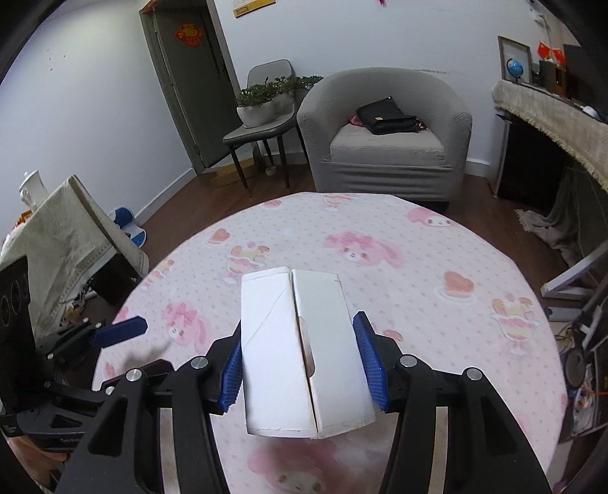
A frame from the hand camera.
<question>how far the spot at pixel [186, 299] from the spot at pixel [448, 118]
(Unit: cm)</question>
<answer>About 95.8 cm.</answer>
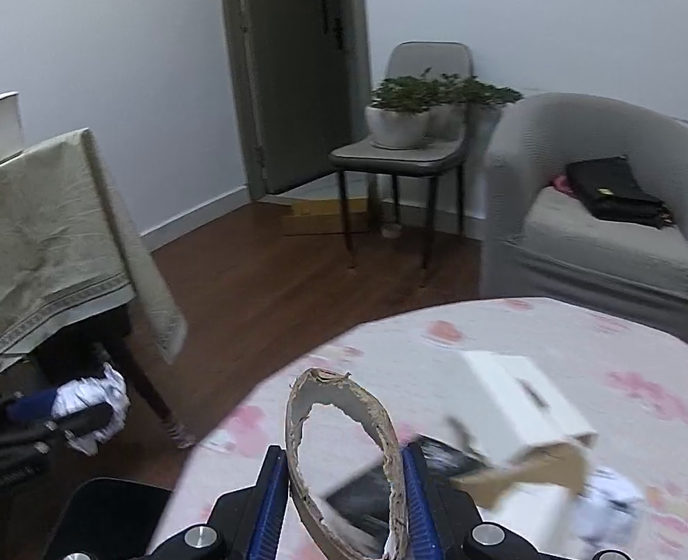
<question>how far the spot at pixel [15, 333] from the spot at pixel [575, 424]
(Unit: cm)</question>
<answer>About 69.9 cm.</answer>
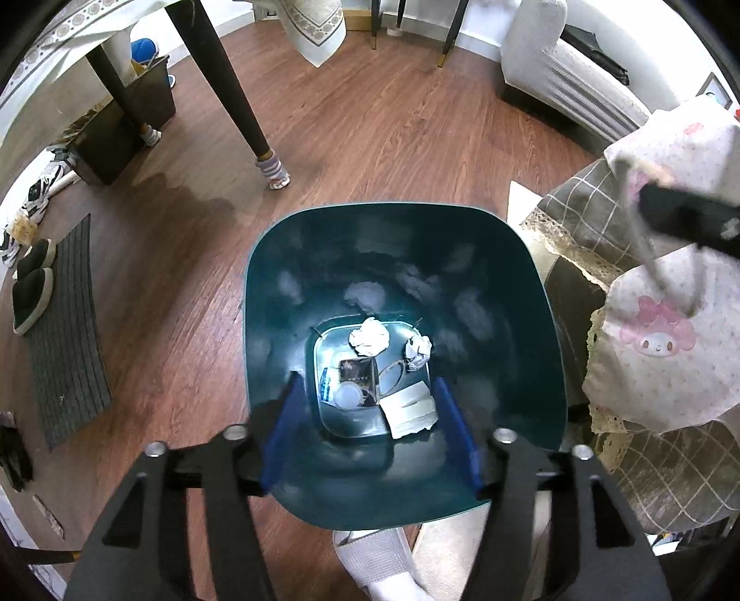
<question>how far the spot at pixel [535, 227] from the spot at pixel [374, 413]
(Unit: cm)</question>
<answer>About 34.9 cm.</answer>
